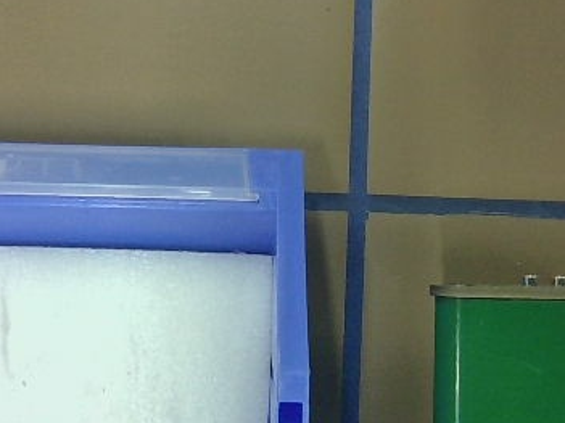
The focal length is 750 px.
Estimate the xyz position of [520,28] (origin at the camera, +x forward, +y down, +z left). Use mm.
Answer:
(417, -102, -133)

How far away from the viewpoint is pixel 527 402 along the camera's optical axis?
1.119ft

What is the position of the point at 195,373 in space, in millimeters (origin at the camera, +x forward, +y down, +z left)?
(375, 82, 44)

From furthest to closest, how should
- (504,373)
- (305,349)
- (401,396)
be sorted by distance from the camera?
(401,396), (504,373), (305,349)

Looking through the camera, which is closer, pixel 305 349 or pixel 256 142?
pixel 305 349

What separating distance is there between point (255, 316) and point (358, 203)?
0.285 feet

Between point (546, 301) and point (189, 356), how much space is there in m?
0.175

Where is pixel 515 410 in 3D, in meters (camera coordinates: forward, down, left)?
(0.341, 0.092, -0.107)

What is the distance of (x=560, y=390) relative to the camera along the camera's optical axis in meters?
0.342

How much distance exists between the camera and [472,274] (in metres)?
0.411

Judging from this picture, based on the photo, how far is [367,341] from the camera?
0.408 meters

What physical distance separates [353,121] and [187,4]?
112mm

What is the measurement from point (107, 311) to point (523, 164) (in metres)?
0.238

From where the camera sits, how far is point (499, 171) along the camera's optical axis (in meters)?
0.414

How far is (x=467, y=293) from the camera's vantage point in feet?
1.124

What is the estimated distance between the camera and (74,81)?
412mm

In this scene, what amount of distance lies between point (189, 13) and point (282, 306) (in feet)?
0.640

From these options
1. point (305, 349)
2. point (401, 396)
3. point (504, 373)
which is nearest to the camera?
point (305, 349)

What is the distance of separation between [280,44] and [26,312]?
0.644ft

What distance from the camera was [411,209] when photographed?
0.412 m

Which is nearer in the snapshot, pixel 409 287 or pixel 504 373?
pixel 504 373

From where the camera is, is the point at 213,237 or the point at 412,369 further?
the point at 412,369

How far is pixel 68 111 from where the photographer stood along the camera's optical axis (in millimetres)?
412
